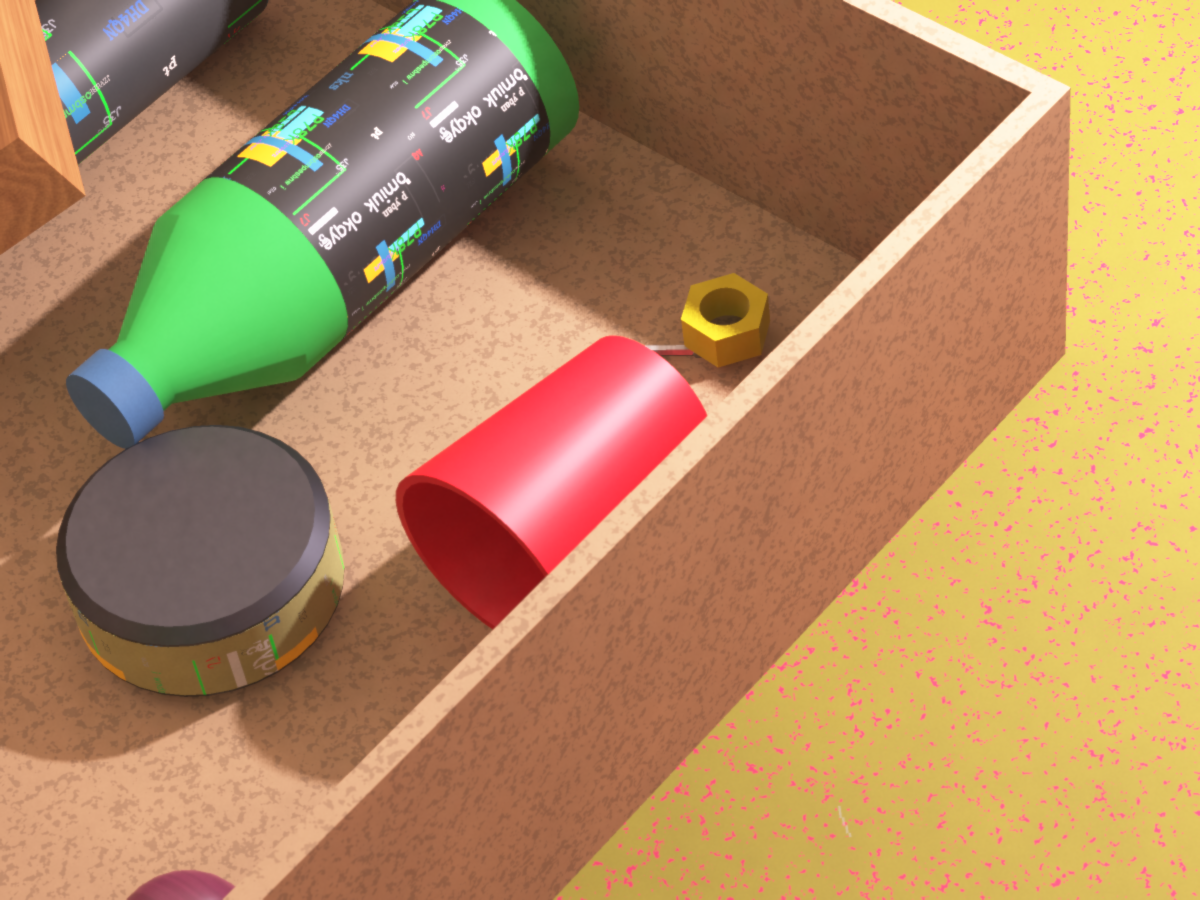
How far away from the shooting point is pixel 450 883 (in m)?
0.86

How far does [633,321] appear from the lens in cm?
104.7

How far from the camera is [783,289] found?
3.441 ft

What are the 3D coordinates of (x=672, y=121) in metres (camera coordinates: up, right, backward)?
(0.112, 0.025, -1.075)

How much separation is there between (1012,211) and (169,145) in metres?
0.33

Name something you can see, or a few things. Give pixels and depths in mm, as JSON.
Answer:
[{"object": "nut", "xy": [724, 303], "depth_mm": 1035}, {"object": "cup", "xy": [544, 473], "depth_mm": 926}]

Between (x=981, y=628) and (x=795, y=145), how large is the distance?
0.18 metres

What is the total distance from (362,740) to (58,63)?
280mm

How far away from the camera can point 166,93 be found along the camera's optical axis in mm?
1138

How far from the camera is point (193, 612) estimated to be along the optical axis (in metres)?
0.94

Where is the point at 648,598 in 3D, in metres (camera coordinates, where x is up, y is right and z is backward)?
(-0.041, 0.013, -0.871)

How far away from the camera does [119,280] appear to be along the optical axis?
1.08 m

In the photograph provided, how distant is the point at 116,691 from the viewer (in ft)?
3.19

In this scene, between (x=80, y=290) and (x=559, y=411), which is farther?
(x=80, y=290)

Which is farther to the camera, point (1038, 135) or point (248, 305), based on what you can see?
point (248, 305)

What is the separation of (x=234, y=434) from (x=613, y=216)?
16.7cm

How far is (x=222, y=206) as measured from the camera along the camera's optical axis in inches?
39.25

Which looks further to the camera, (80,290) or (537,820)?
(80,290)
